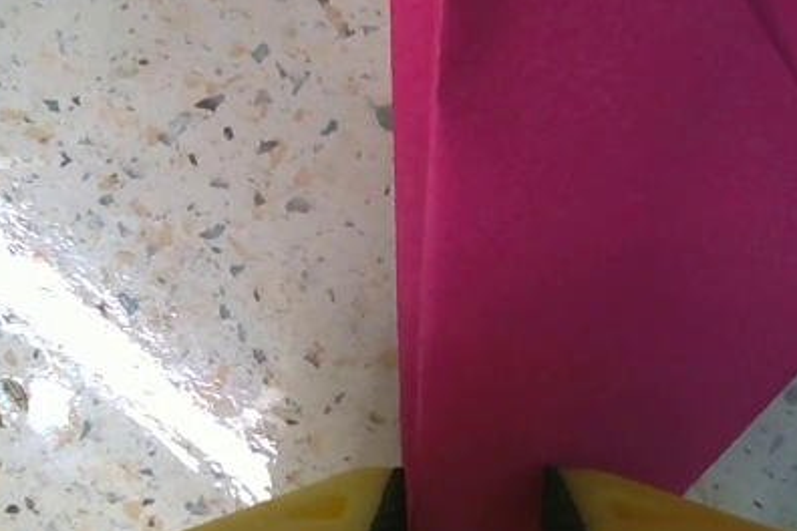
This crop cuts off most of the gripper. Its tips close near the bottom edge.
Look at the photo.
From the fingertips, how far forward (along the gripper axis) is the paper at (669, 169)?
Approximately 1.9 centimetres.
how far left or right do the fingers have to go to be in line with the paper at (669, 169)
It's 2.3 centimetres right.
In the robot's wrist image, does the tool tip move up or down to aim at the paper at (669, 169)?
Move up in the image.
